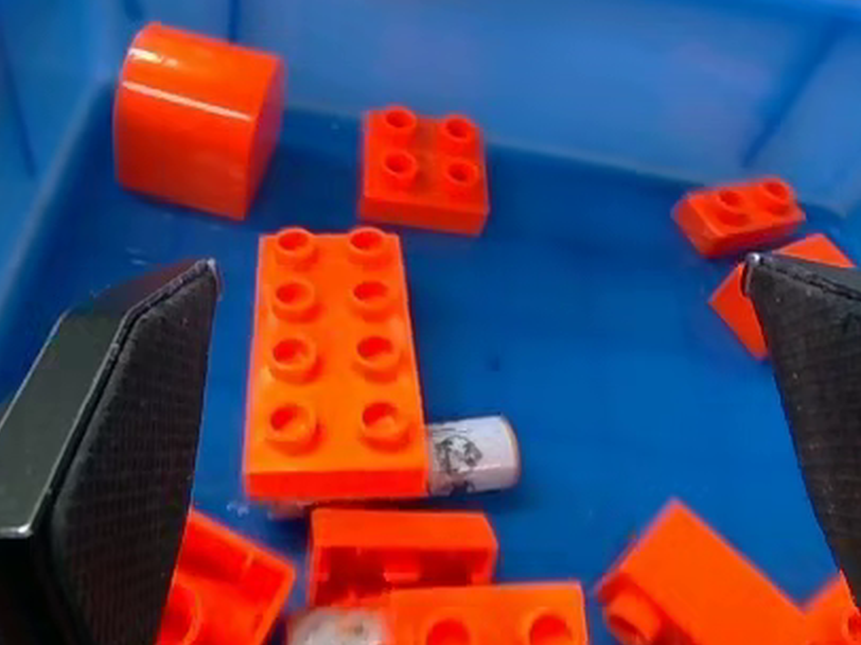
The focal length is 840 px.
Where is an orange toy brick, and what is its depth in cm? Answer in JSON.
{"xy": [198, 96], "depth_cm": 17.6}
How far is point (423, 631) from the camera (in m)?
0.118
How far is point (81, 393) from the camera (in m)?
0.066
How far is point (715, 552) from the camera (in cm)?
14.1
